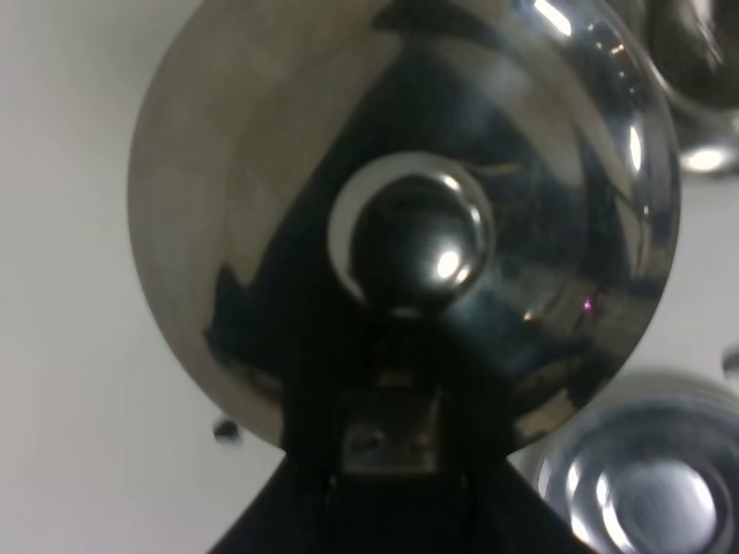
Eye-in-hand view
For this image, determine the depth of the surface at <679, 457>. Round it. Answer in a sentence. Judging by eye, the surface at <679, 457> is 28 cm from the camera.
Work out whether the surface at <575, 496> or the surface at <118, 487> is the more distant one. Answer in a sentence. For the surface at <575, 496> versus the surface at <118, 487>, the deeper object is the surface at <118, 487>.
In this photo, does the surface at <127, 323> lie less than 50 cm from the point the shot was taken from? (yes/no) yes
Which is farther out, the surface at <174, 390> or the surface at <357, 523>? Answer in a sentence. Comparing the surface at <174, 390> with the surface at <357, 523>, the object at greater depth is the surface at <174, 390>.
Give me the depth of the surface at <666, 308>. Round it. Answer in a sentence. The distance between the lens and the surface at <666, 308> is 27 cm.
